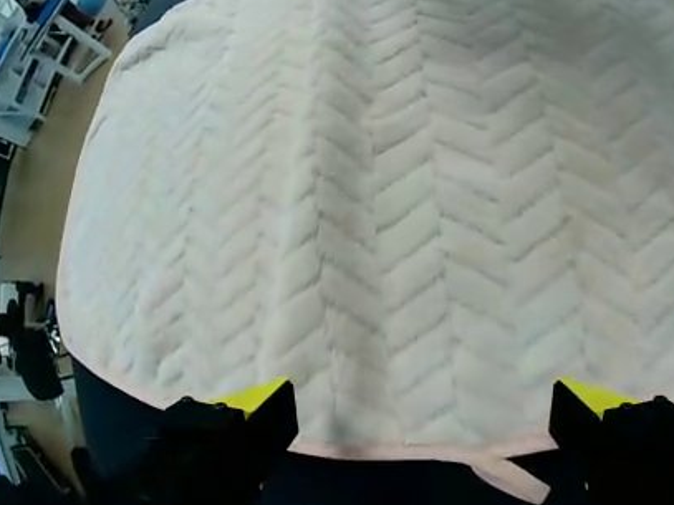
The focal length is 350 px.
the spot at (482, 292)/the spot at (186, 123) farther from lens: spot at (186, 123)
depth reading for the spot at (476, 461) (metres): 0.114
the spot at (563, 300) depth (metres): 0.111
depth to the spot at (393, 192) (metres): 0.139
camera range to the spot at (492, 126) (metres): 0.131
direct distance the spot at (563, 300)–the spot at (325, 504) (metres): 0.143
estimated depth of the spot at (325, 504) (metres): 0.138
distance between the spot at (186, 123) and the spot at (476, 461) (metres): 0.237
